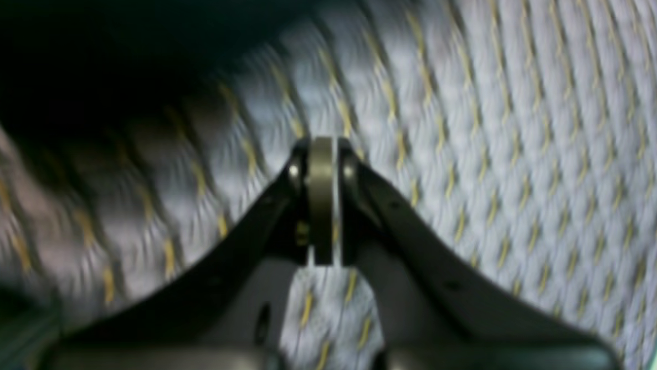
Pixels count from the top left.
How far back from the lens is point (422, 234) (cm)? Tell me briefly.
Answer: Maybe 7.1 cm.
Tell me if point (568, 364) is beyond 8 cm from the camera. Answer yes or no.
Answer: no
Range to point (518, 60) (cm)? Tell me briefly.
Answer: I'd say 21.8 cm.
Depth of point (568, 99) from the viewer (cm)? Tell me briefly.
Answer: Estimated at 23.1 cm.
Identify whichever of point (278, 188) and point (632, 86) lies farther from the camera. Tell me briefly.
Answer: Point (632, 86) is deeper.
